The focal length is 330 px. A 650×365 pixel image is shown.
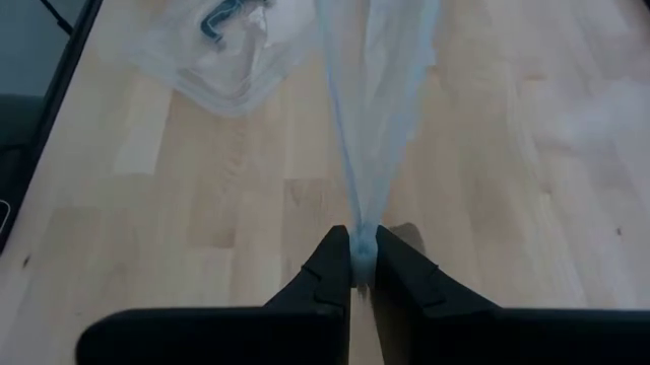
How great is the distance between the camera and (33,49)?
383mm

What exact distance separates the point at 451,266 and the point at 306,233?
131 mm

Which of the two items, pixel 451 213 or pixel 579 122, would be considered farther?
pixel 579 122

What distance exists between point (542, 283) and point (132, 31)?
20.38 inches

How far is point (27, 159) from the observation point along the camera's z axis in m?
0.321

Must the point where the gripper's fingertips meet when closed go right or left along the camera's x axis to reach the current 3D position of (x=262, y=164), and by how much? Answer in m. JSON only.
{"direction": "left", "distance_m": 0.075}

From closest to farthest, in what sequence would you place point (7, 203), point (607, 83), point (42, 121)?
point (7, 203)
point (42, 121)
point (607, 83)

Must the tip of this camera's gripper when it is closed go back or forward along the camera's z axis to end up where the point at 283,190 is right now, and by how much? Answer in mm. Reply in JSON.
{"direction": "forward", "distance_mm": 205}

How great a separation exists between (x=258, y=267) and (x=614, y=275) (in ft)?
1.023

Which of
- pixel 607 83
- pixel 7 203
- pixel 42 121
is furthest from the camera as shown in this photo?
pixel 607 83

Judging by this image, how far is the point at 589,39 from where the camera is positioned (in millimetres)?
407

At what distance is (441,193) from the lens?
0.315 m

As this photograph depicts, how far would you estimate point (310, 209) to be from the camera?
306mm

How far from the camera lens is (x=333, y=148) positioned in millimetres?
334

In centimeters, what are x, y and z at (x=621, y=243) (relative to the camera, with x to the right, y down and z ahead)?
(26.7, 5.5, 29.7)

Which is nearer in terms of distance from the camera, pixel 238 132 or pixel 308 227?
pixel 308 227

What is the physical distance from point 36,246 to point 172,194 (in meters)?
0.121

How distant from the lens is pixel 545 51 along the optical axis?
396 mm

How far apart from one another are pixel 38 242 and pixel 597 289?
0.491 meters

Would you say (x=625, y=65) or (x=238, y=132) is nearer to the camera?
(x=238, y=132)

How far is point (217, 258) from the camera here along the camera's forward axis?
286 mm

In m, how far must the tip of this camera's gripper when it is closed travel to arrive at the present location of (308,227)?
0.193

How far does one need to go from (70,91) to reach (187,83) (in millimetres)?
128

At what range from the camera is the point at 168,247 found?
289 mm

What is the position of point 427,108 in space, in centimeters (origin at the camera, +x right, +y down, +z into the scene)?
(10.7, -8.1, 35.6)

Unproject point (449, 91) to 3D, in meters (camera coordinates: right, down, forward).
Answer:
(0.136, -0.103, 0.367)

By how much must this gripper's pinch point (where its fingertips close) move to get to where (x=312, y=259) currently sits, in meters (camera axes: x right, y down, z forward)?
(-0.014, 0.000, -0.030)
